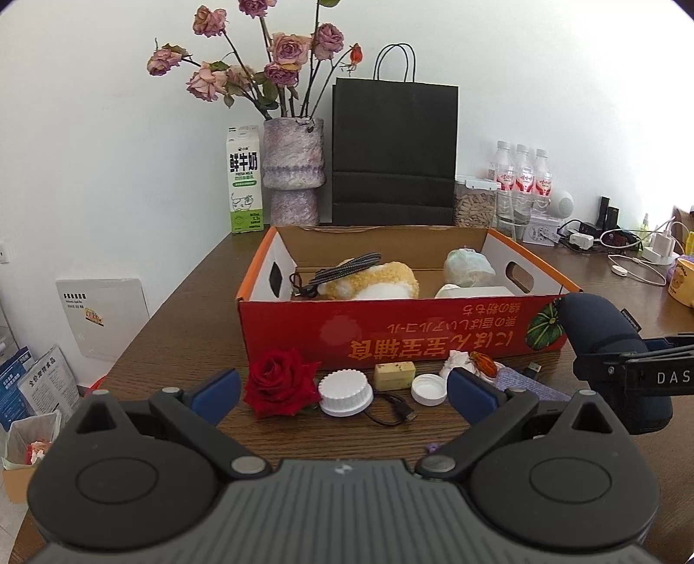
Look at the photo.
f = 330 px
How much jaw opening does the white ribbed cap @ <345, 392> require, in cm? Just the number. 3.8
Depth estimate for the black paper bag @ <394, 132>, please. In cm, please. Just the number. 58.5
